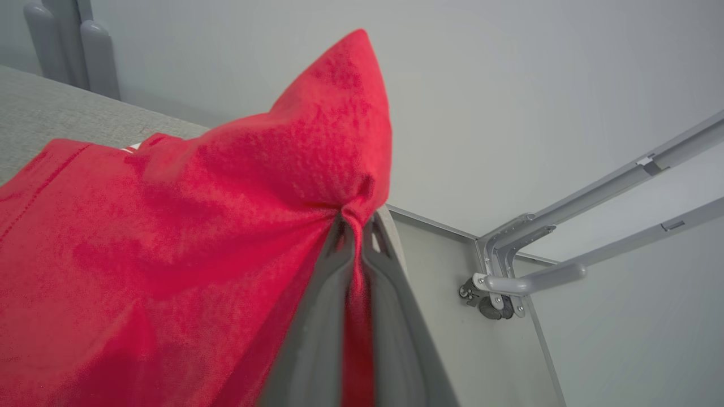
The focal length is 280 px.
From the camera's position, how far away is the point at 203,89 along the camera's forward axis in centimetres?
46.1

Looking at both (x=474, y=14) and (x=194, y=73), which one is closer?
(x=474, y=14)

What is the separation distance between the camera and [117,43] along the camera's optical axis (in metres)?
0.39

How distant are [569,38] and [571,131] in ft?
0.59

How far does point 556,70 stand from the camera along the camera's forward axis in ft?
1.39

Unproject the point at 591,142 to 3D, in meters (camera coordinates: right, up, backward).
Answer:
(0.445, 0.115, -0.517)

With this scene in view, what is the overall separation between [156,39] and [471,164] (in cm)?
59.4

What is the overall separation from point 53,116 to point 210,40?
27.4 centimetres

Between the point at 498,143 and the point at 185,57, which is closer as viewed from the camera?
the point at 185,57

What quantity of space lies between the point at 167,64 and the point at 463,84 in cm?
47.3

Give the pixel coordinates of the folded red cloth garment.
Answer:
(198, 226)

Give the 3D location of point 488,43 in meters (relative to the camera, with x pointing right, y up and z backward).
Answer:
(0.190, 0.234, -0.402)

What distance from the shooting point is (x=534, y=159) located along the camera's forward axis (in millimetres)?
567

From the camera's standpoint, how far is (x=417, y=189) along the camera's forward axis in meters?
0.67

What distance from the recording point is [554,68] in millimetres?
421

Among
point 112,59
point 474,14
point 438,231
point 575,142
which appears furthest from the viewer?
point 438,231

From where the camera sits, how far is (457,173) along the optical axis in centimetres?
61.5

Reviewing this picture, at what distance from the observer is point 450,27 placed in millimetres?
387
